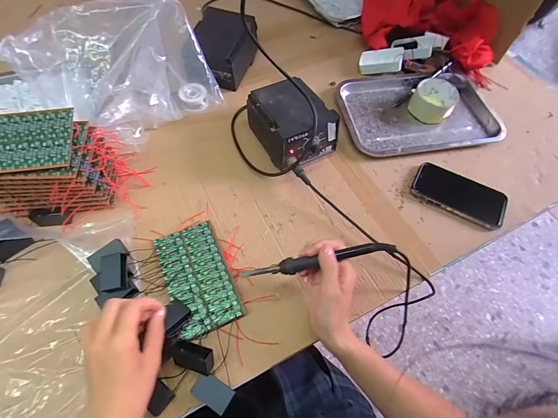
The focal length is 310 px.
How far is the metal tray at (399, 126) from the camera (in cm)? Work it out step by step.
Endpoints: (347, 131), (494, 112)
Real size ≈ 30.8 cm
Apparent size = √((494 − 347)² + (131 − 112)²) = 148 px
Distance = focal length × real size ÷ apparent size = 310 × 30.8 ÷ 148 = 64.5 cm
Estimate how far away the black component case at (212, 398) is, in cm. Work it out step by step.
Endpoints: (196, 380), (228, 404)
Real size ≈ 5.0 cm
Apparent size = √((228 − 196)² + (404 − 380)²) = 40 px
Distance = focal length × real size ÷ apparent size = 310 × 5.0 ÷ 40 = 38.8 cm
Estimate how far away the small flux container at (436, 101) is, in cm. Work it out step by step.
Endpoints: (447, 80), (419, 121)
Real size ≈ 10.0 cm
Apparent size = √((447 − 419)² + (121 − 80)²) = 50 px
Distance = focal length × real size ÷ apparent size = 310 × 10.0 ÷ 50 = 62.0 cm
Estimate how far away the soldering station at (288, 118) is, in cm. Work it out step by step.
Endpoints: (258, 141), (338, 114)
Real size ≈ 15.3 cm
Apparent size = √((338 − 258)² + (141 − 114)²) = 84 px
Distance = focal length × real size ÷ apparent size = 310 × 15.3 ÷ 84 = 56.5 cm
